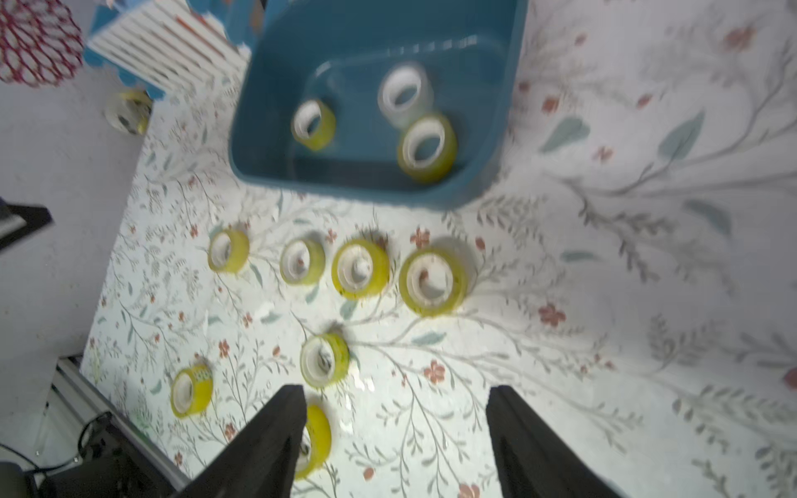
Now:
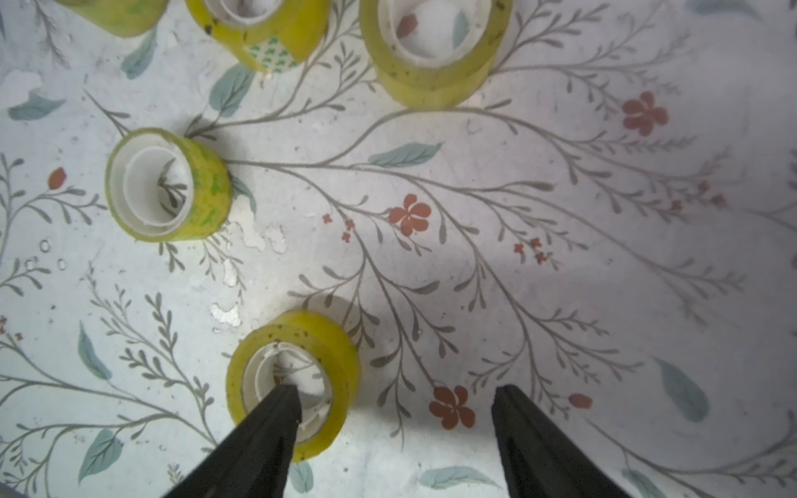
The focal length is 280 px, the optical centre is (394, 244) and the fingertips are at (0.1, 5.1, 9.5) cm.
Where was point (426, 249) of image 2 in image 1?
[444, 392]
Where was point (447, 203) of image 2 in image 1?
[452, 365]
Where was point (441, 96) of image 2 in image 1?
[438, 316]
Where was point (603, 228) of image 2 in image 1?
[542, 382]
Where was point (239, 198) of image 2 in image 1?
[352, 361]
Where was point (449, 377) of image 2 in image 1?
[467, 476]
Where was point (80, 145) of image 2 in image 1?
[286, 334]
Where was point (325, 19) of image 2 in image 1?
[387, 276]
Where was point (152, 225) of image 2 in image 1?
[316, 379]
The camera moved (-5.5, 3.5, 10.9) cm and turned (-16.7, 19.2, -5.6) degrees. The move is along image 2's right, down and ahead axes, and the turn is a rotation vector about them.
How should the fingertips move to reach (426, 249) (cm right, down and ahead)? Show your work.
Same point in image 1: (444, 392)
Lens distortion: small
Without the rotation = (444, 392) rotated by (16.7, -19.2, 5.6) degrees = (339, 298)
Shift in x = 339 - 426 = -87 px
Pixels from centre = 339 - 394 = -55 px
Depth = (focal length · move right - pixels from centre · move ahead) / shift = (280 · (-5.5) - (-55) · 10.9) / (-87) = (-1540 - (-599.5)) / (-87) = -940.5 / (-87) = 10.8 cm
Right of the camera = (x - centre x) · depth / focal length = (426 - 394) · 10.8 / 280 = 1.2 cm
Down from the camera = (y - centre y) · depth / focal length = (249 - 244) · 10.8 / 280 = 0.2 cm
From the fingertips = (right, down, depth) - fingertips = (1.2, 0.2, 10.8) - (0.1, 5.1, 9.5) = (1.1, -4.9, 1.3) cm
Between the fingers? no
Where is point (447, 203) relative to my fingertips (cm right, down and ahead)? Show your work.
Same point in image 1: (452, 365)
Lens distortion: small
Without the rotation = (452, 365) rotated by (16.7, -19.2, 5.6) degrees = (349, 276)
Shift in x = 349 - 447 = -98 px
Pixels from centre = 349 - 394 = -45 px
Depth = (focal length · move right - pixels from centre · move ahead) / shift = (280 · (-5.5) - (-45) · 10.9) / (-98) = (-1540 - (-490.5)) / (-98) = -1049.5 / (-98) = 10.7 cm
Right of the camera = (x - centre x) · depth / focal length = (447 - 394) · 10.7 / 280 = 2.0 cm
Down from the camera = (y - centre y) · depth / focal length = (203 - 244) · 10.7 / 280 = -1.6 cm
From the fingertips = (right, down, depth) - fingertips = (2.0, -1.6, 10.7) - (0.1, 5.1, 9.5) = (1.9, -6.7, 1.2) cm
Between the fingers? no
